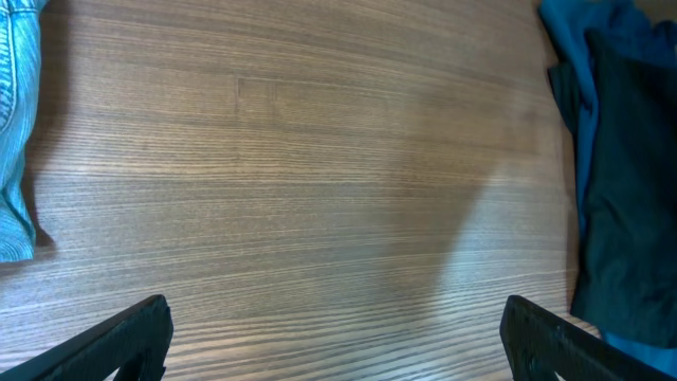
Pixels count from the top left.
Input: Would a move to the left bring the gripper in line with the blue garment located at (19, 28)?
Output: yes
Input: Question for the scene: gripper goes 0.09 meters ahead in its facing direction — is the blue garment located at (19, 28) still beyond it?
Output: yes
